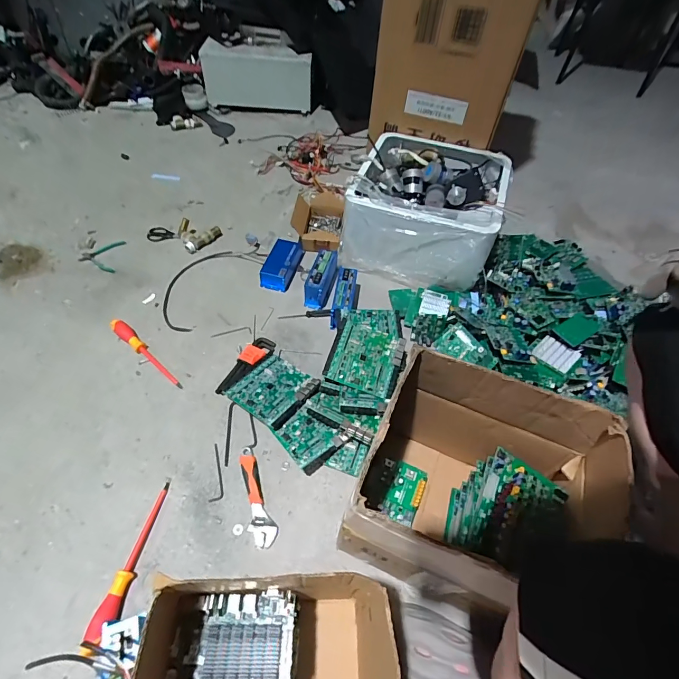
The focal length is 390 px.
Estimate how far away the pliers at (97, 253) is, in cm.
110.2
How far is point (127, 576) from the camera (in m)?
0.640
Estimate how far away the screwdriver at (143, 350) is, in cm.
90.7
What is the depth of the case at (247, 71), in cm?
139.3
